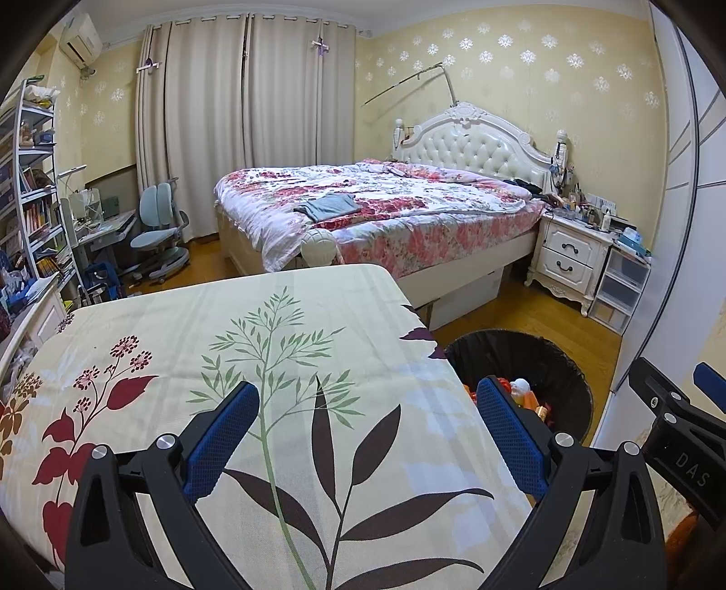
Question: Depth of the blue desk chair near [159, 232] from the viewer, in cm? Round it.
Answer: About 185 centimeters from the camera.

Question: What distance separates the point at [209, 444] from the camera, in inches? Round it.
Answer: Depth: 3 inches.

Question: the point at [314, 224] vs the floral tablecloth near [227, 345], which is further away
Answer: It would be the point at [314, 224].

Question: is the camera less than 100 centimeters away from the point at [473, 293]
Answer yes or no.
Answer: no

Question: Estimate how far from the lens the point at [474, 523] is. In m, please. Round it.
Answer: I'd estimate 0.15 meters.

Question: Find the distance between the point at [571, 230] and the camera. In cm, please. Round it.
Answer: Somewhere near 136 centimeters.

